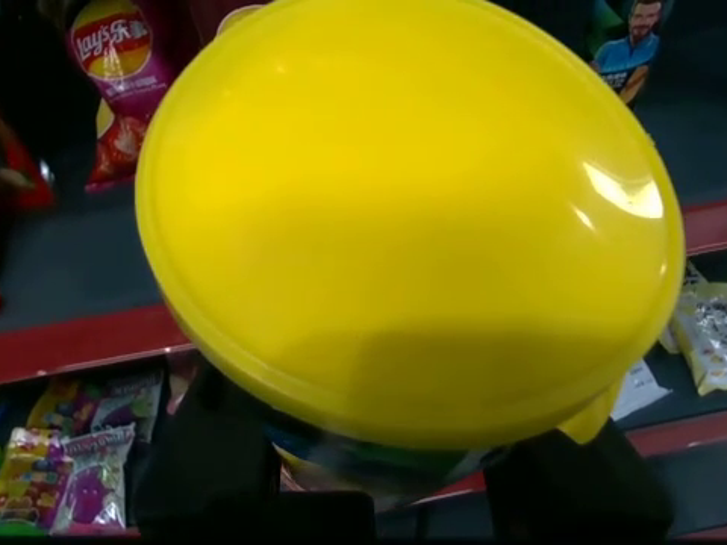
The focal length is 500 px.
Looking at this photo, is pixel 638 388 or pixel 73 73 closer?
pixel 73 73

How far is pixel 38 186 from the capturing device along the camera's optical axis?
47.0 centimetres

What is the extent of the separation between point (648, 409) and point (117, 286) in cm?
70.2

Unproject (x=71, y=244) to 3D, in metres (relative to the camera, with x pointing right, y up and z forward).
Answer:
(-0.252, 0.024, 0.409)

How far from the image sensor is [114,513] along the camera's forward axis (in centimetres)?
62.6

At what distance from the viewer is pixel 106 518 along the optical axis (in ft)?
2.044

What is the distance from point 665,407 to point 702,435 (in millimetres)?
72

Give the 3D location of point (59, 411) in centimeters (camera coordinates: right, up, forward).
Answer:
(-48.6, -22.2, 75.2)

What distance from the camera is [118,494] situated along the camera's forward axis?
0.637 metres

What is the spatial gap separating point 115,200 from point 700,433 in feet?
2.670

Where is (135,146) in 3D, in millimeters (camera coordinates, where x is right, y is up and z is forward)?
(-211, 117, 443)

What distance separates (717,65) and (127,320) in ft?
2.005

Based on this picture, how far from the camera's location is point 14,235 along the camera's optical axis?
1.414 feet

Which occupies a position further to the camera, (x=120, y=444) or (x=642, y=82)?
(x=120, y=444)

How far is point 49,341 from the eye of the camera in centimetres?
34.2

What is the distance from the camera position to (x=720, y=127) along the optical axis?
432 millimetres

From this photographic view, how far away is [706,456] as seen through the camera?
101.8 cm

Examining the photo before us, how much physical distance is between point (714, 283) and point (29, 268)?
3.099 feet

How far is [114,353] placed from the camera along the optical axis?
34.2 cm

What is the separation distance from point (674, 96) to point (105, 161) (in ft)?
1.794
